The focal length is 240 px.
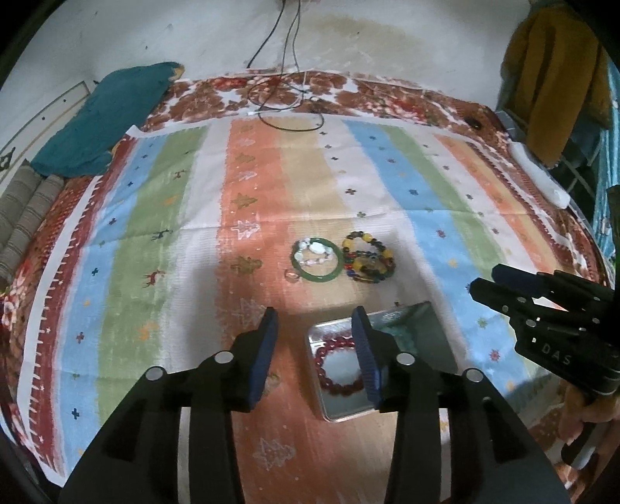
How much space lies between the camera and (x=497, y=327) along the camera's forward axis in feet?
0.947

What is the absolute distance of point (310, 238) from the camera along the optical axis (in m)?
0.354

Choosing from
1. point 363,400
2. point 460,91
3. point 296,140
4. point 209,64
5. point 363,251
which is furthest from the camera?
point 460,91

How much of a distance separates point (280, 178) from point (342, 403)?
1.242 feet

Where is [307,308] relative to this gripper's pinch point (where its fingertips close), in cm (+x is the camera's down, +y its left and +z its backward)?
(2.9, 0.8, -15.7)

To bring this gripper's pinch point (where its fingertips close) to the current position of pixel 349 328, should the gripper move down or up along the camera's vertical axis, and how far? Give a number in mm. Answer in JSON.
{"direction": "down", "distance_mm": 43}

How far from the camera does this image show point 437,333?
0.223 metres

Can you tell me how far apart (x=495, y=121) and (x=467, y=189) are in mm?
784

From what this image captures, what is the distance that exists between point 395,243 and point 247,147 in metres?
0.375

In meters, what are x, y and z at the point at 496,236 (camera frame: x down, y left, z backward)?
(-0.044, -0.412, -0.420)

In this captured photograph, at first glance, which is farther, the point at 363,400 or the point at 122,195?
the point at 122,195

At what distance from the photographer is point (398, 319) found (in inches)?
9.88

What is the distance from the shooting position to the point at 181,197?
1.224ft

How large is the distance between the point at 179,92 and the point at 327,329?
3.133 feet

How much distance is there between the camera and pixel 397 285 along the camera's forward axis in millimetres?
323

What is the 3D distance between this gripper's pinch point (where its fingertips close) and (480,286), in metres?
0.125

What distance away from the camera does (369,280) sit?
320mm

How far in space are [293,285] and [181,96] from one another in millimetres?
827

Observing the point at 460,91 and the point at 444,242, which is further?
the point at 460,91

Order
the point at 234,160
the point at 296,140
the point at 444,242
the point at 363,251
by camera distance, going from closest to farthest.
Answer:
the point at 363,251 → the point at 444,242 → the point at 234,160 → the point at 296,140

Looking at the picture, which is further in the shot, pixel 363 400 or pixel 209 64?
pixel 209 64

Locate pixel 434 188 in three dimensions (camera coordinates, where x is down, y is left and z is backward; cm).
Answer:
(-15.3, -27.6, -47.9)

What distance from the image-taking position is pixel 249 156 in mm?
461

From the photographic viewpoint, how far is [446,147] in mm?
645

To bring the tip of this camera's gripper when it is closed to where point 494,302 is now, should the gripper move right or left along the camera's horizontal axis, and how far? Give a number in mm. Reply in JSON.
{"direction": "right", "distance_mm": 127}

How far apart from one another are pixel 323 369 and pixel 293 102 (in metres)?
0.761

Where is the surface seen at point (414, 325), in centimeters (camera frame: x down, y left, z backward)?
(8.3, -11.9, -25.7)
